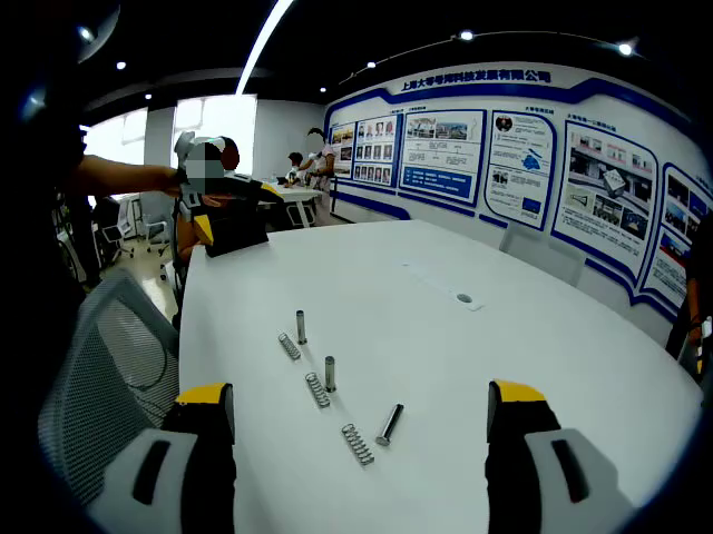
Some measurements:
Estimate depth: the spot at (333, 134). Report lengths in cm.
407.3
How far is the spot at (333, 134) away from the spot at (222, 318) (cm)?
471.2
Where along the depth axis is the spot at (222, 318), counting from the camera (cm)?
38.1
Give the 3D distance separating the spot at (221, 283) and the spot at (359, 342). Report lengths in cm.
37.2
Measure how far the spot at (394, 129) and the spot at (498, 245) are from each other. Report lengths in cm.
207.0
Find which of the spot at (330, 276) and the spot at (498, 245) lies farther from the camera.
spot at (498, 245)
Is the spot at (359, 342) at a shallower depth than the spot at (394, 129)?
yes
